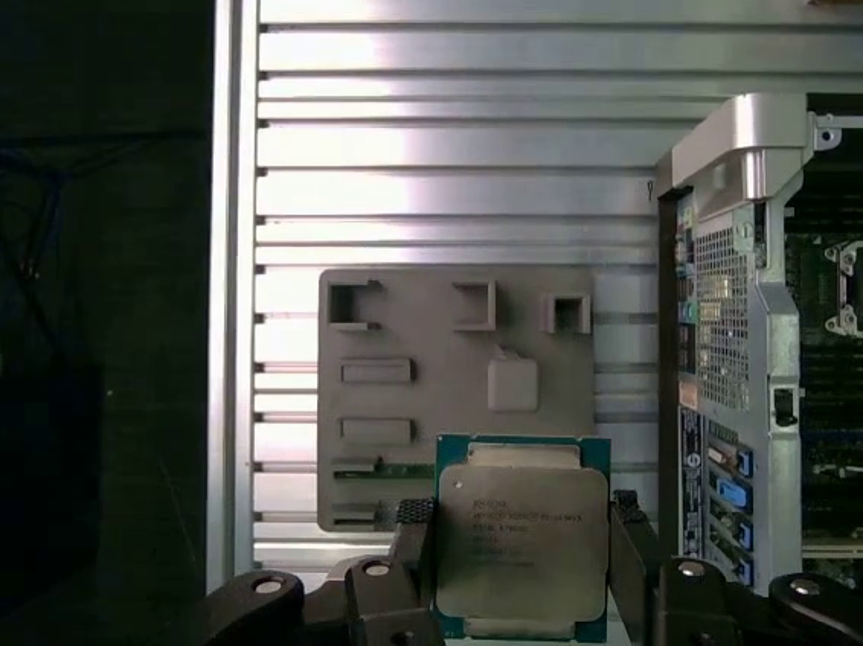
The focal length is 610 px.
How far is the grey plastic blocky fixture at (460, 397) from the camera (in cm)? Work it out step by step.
True span ≈ 21.7 cm
Edges: (319, 397), (593, 397)
Span in pixels = 593 − 319 = 274 px
Depth = focal length × true span ÷ span in pixels = 610 × 21.7 ÷ 274 = 48.3 cm
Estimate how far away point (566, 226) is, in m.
0.492
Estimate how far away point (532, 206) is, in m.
0.492
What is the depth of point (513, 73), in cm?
49.6
